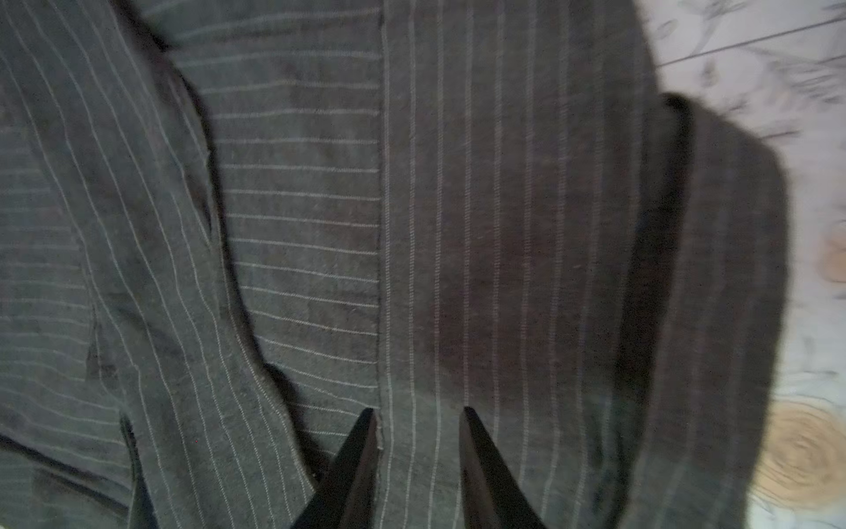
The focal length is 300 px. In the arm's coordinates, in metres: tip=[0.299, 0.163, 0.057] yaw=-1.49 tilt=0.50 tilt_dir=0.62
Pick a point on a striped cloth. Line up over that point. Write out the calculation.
Striped cloth: at (320, 206)
Going straight down, the gripper lands at: (439, 373)
Offset right in the image: about -0.056 m
Offset up in the image: about 0.071 m
Image right, in the arm's axes = (cos(yaw), sin(yaw)) = (cos(-1.49), sin(-1.49)) = (0.081, -0.997)
Image up, in the arm's axes = (-sin(yaw), cos(yaw)) = (0.997, 0.081)
Move = offset right * image right + offset up * image up = -0.056 * (0.081, -0.997) + 0.071 * (0.997, 0.081) = (0.066, 0.062) m
Goal = tip + move = (0.299, 0.163) + (0.066, 0.062) = (0.365, 0.225) m
Distance to move = sqrt(0.066^2 + 0.062^2) = 0.091 m
Lined up to begin with (within 0.02 m)? 0.091 >= 0.02, so no
